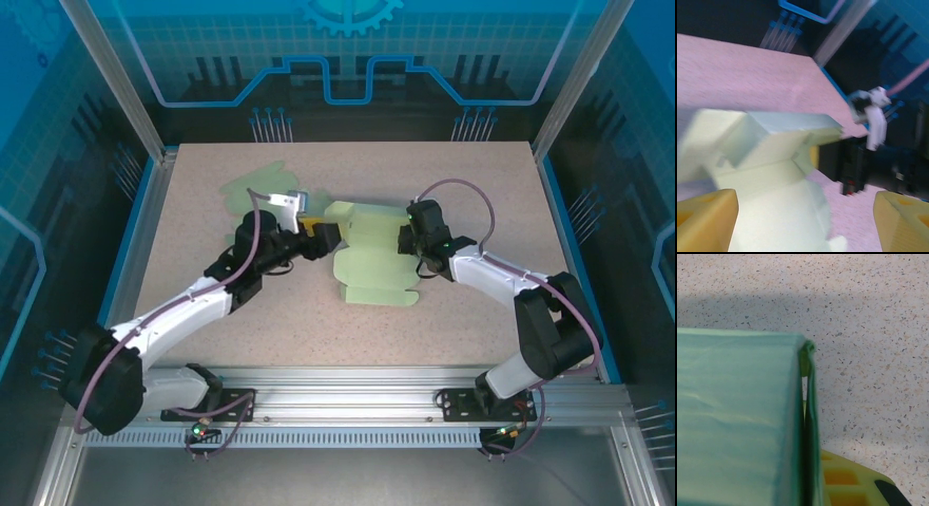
* **distance camera to the spot at pixel (705,283):** 26.7 centimeters
* **how much farther the spot at pixel (729,303) is than the spot at pixel (913,421):** 7.0 centimeters
* **the spot at pixel (808,460) vs the spot at pixel (815,279) closest:** the spot at pixel (808,460)
